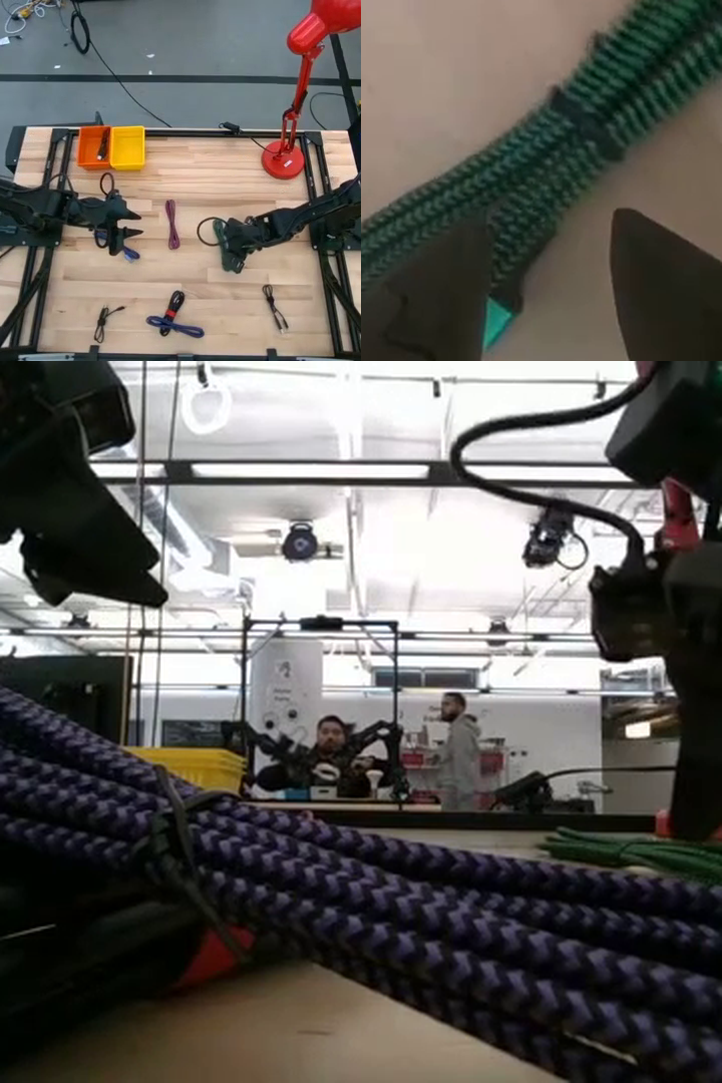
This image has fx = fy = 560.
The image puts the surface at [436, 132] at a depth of 13 centimetres.
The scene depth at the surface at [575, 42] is 12 centimetres.
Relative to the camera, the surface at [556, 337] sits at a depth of 13 centimetres.
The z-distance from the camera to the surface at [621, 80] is 12 centimetres.
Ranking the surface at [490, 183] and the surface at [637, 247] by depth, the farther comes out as the surface at [490, 183].
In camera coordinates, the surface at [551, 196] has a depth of 12 centimetres.
